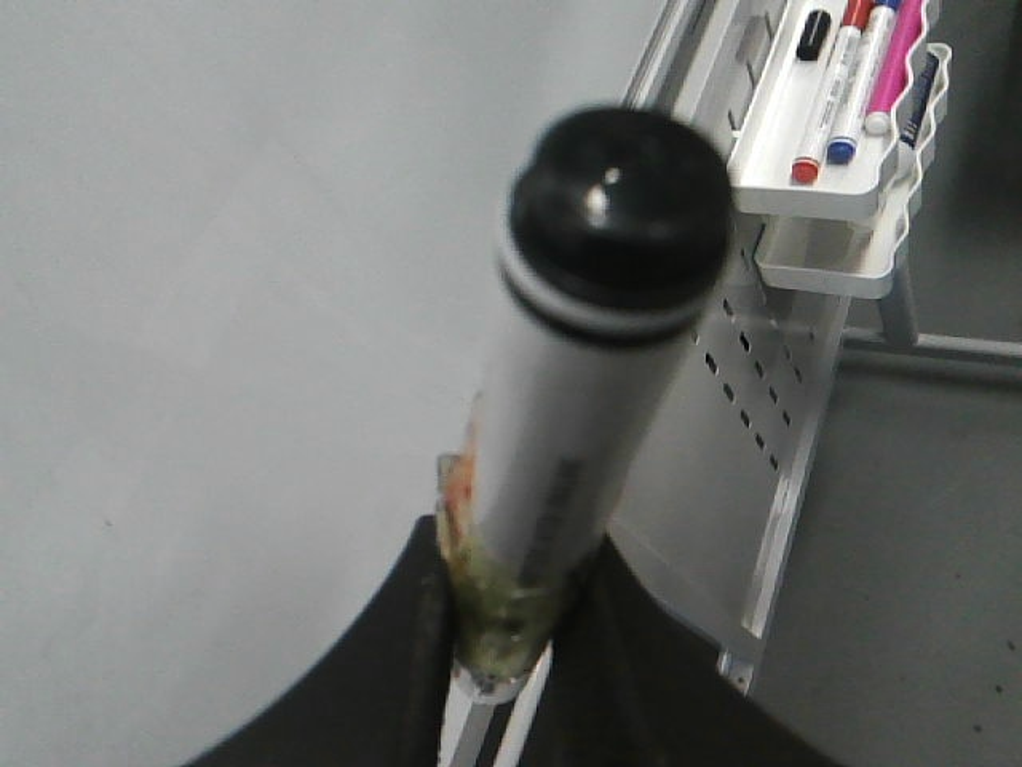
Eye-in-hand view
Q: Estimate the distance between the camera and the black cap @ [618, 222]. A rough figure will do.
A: The camera is 5 cm from the black cap @ [618, 222].
